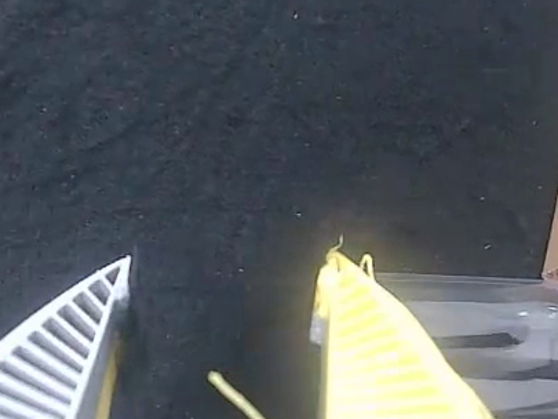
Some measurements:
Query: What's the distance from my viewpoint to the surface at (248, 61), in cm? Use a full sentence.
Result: The surface at (248, 61) appears at a camera distance of 22cm.
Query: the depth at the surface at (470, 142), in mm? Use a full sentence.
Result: The surface at (470, 142) appears at a camera distance of 230mm.
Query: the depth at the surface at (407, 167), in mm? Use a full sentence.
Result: Seen from the camera, the surface at (407, 167) lies at a depth of 219mm.
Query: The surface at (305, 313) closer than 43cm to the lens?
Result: yes
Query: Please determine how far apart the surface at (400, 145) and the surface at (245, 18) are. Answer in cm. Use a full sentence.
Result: The distance of the surface at (400, 145) from the surface at (245, 18) is about 7cm.
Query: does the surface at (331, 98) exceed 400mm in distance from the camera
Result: no
